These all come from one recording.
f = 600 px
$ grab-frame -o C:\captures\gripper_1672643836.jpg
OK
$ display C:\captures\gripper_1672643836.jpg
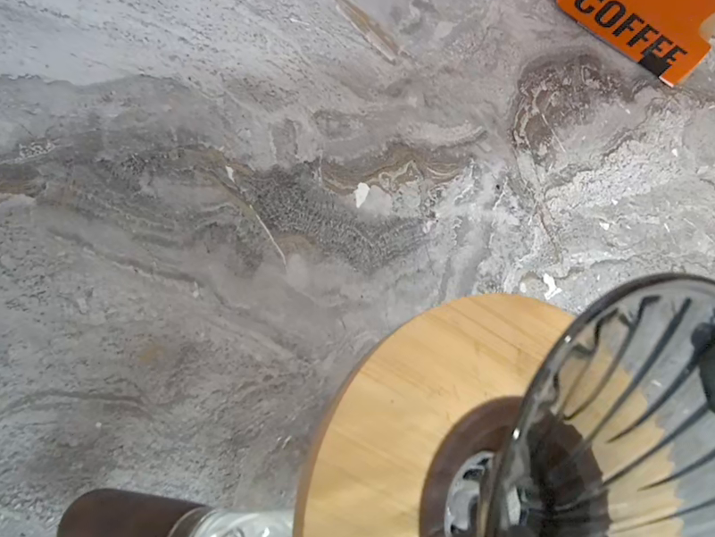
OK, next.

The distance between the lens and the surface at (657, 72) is 0.40 meters.
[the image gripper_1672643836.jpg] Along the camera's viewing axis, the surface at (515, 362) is 0.18 meters out.
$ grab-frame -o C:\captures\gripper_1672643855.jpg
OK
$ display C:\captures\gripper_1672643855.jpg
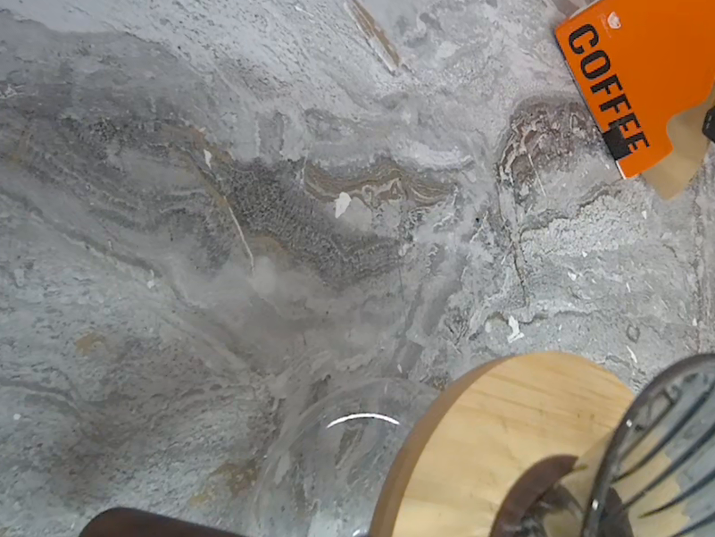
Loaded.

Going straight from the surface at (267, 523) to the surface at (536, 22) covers 0.32 meters.
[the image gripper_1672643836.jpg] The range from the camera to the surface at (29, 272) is 0.27 meters.
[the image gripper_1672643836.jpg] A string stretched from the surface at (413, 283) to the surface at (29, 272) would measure 0.16 meters.
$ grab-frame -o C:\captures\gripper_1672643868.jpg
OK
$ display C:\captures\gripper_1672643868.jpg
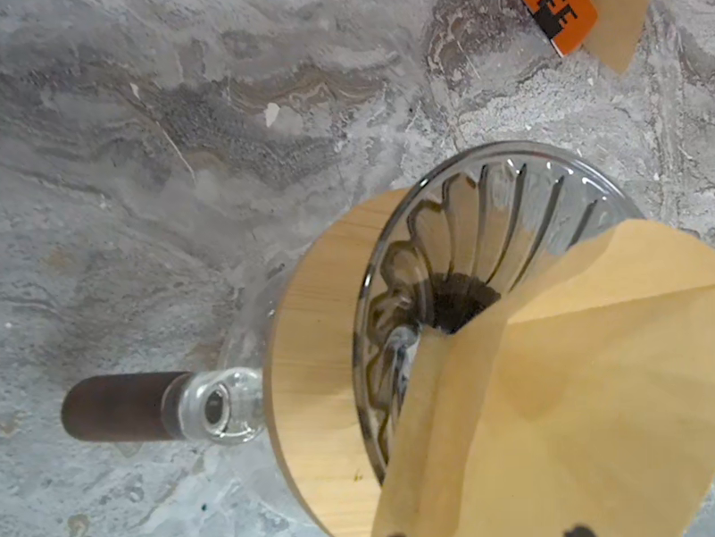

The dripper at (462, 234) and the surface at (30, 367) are 0.20 meters apart.
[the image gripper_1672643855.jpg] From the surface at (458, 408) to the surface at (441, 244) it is 0.16 meters.
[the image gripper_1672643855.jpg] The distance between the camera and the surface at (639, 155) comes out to 0.38 meters.
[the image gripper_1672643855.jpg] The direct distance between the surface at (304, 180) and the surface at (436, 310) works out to 0.09 meters.
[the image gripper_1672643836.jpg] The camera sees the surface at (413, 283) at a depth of 0.31 meters.
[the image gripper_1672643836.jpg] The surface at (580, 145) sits 0.37 meters from the camera.
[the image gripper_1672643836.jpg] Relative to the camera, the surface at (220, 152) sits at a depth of 0.30 meters.
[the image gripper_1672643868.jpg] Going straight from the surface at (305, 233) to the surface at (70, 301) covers 0.10 meters.
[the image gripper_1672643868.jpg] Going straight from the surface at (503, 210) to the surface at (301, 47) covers 0.21 meters.
